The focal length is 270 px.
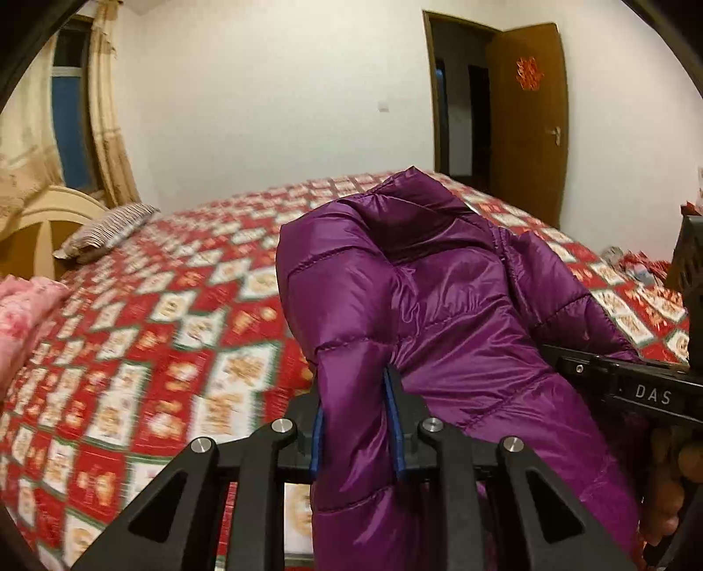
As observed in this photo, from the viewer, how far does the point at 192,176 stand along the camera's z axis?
1.62m

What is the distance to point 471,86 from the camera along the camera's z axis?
2889mm

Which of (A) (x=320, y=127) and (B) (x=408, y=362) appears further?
(A) (x=320, y=127)

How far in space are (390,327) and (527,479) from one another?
9.2 centimetres

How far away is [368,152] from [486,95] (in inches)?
112.67

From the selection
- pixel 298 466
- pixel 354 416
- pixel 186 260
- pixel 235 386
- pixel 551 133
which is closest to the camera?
pixel 298 466

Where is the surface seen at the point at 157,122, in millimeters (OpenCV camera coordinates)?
(-1475, -1351, 1280)

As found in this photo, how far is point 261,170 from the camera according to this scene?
1.76 metres

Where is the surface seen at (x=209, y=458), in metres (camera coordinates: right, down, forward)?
(-0.040, 0.043, 0.057)

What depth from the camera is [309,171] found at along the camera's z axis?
1.87 metres

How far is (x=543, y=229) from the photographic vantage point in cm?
55.1

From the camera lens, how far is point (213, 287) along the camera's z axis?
1.458 ft

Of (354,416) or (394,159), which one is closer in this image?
(354,416)

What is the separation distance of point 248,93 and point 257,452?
2192 mm

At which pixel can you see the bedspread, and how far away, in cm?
(176,308), 40.3 cm

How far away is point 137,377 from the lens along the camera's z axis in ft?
0.88

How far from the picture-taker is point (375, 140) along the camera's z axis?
73.10 inches

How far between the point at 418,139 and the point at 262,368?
2260 mm

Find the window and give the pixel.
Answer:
(70,110)
